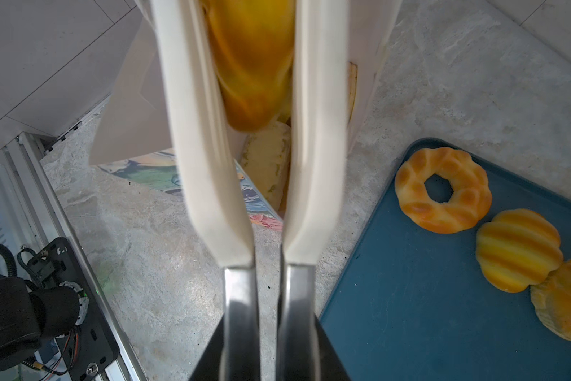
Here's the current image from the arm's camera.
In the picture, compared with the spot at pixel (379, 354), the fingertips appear higher.
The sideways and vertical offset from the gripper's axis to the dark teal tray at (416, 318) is 19.2cm to the right and 18.7cm down.
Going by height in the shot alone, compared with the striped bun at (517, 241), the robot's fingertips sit lower.
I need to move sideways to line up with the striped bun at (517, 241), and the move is 27.8cm to the right.
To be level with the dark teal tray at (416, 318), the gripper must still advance 13.2cm.
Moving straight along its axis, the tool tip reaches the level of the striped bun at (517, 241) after 14.2cm.
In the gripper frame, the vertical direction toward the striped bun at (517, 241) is down.
